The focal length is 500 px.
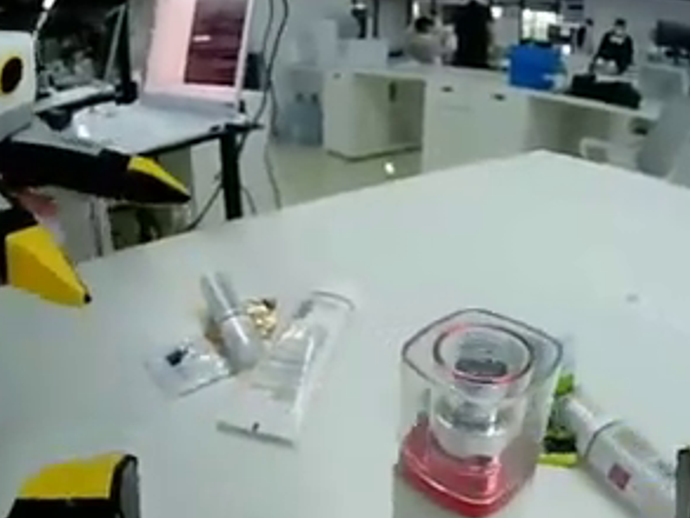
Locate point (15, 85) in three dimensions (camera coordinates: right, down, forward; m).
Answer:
(-0.203, -0.100, 0.241)

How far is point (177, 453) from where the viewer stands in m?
0.308

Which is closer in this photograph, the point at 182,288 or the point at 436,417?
the point at 436,417

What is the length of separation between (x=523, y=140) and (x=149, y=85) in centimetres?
208.2

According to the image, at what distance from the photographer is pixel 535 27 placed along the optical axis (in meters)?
4.580

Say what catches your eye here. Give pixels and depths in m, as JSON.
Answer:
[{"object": "upright bottle", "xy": [458, 497], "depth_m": 0.132}]

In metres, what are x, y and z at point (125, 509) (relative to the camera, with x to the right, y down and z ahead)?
(-0.048, 0.053, 0.089)

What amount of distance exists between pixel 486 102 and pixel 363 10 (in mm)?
2842

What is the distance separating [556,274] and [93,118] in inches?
31.69

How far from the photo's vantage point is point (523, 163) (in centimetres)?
100.9

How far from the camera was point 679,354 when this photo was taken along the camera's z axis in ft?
1.226

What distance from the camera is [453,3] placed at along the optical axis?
471.8cm

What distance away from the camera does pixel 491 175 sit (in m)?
0.917

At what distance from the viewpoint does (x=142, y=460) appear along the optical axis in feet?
0.985

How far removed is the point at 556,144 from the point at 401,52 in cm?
200.9

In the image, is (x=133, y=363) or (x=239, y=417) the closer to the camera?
(x=239, y=417)

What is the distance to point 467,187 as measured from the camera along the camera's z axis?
2.761ft

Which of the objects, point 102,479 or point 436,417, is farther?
point 436,417
